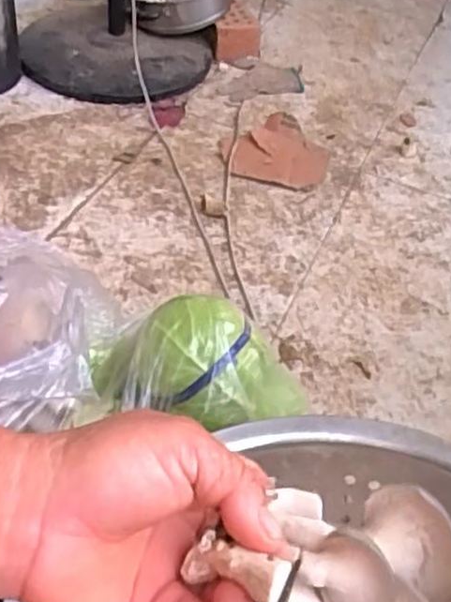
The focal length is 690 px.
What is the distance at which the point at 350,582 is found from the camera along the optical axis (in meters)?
0.268

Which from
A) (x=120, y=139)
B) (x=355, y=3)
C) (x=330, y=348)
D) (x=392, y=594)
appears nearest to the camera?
(x=392, y=594)

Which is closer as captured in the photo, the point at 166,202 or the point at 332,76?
the point at 166,202

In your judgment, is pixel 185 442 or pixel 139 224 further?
pixel 139 224

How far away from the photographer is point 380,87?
1.468 meters

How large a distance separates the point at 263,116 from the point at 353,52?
1.258 ft

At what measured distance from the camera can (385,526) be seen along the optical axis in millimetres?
281

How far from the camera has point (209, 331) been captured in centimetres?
71.0

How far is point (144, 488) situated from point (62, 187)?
37.58 inches

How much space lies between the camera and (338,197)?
1202 mm

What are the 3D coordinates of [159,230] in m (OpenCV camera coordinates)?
(-0.106, -0.117, 1.108)

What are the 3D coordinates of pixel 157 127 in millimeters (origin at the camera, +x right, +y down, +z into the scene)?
(-129, -335, 1291)

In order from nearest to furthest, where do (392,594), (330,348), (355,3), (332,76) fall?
(392,594) → (330,348) → (332,76) → (355,3)

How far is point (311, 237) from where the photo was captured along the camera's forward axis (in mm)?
1127

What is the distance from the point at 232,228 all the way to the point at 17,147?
413 millimetres

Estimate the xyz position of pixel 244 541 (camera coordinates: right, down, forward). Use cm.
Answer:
(0.8, 9.2, 28.1)

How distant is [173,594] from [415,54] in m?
1.520

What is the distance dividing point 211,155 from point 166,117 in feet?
0.475

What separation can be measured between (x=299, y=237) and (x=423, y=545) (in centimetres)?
87.0

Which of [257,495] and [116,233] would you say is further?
[116,233]

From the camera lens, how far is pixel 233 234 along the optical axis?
111.5 cm

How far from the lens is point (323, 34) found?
1575 millimetres

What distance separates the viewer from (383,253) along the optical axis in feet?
3.664
